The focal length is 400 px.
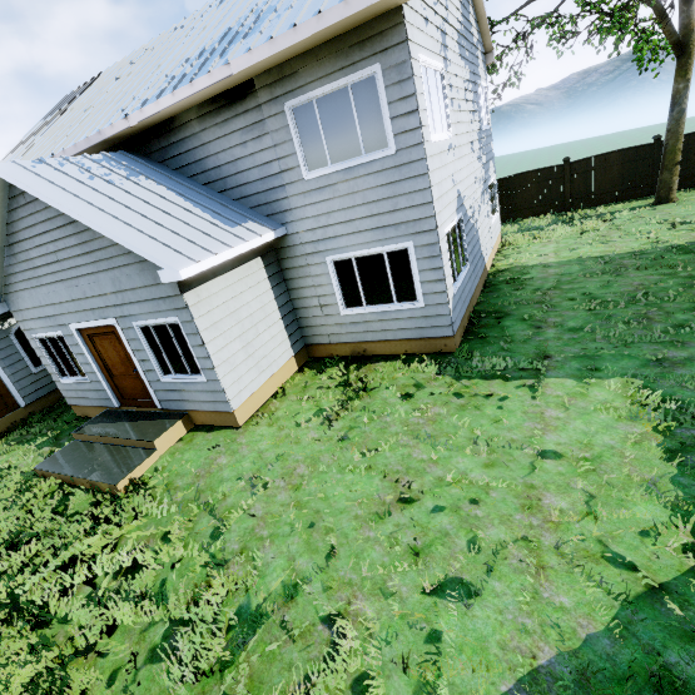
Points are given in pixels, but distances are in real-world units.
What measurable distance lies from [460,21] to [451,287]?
731 centimetres

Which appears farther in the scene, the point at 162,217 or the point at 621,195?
the point at 621,195

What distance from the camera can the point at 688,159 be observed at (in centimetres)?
1626

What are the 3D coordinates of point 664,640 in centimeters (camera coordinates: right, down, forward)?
(261, 243, 332)

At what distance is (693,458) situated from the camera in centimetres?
483

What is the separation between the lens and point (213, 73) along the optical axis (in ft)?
24.5

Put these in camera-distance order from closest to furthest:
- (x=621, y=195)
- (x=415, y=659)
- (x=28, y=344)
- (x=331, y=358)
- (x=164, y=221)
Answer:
(x=415, y=659) → (x=164, y=221) → (x=331, y=358) → (x=28, y=344) → (x=621, y=195)

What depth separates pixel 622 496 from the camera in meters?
4.62

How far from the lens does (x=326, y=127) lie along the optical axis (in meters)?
7.74

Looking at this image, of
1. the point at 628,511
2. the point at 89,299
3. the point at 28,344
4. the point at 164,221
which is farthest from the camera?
the point at 28,344

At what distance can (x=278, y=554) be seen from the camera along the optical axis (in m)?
5.06

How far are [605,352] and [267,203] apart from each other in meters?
7.40

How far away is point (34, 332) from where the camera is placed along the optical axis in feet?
31.8

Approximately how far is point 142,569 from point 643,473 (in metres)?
6.73

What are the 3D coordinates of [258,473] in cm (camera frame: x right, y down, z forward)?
(-150, 214, 665)

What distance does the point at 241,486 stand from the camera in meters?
6.46

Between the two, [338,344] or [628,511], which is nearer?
[628,511]

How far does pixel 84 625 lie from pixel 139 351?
490 centimetres

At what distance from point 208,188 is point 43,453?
741 cm

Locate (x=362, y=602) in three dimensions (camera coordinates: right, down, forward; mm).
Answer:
(155, 2698, 4154)

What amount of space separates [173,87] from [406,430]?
793cm

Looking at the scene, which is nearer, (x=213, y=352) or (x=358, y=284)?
(x=213, y=352)

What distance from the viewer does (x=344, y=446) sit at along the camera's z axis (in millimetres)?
6761
